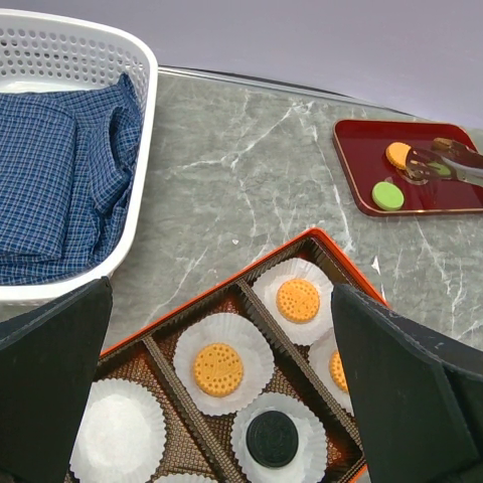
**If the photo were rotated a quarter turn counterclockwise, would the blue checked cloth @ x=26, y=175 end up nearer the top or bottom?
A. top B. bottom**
B. bottom

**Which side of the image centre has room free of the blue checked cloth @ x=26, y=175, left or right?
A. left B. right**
B. right

